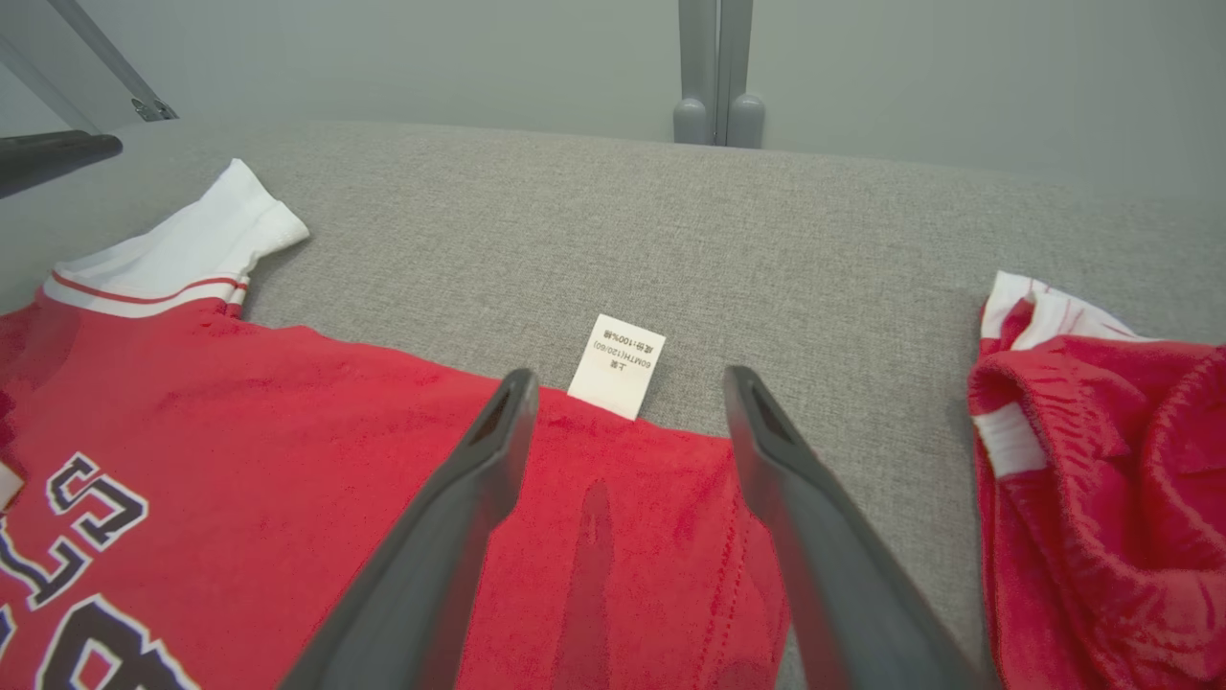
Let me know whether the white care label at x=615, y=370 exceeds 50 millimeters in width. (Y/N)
N
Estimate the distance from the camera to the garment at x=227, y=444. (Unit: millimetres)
approx. 173 millimeters
